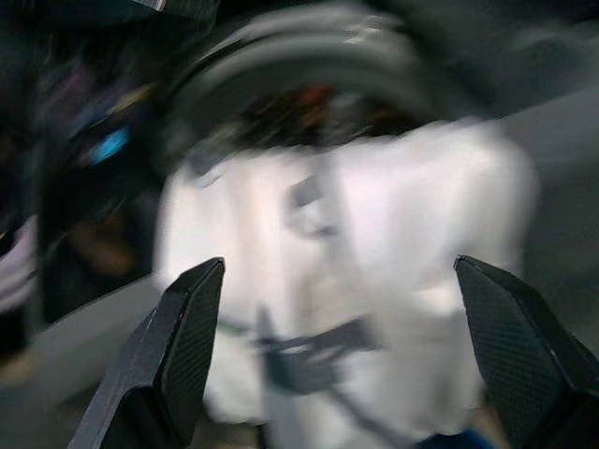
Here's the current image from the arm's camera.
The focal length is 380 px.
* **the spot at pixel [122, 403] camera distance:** 6.5cm
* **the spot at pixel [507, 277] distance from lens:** 9.5cm
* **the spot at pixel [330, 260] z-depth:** 14.5cm
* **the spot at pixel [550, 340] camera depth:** 7.3cm
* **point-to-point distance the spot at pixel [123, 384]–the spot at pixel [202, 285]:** 3.0cm
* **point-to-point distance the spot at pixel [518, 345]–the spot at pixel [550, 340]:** 0.8cm
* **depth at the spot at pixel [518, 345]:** 7.9cm
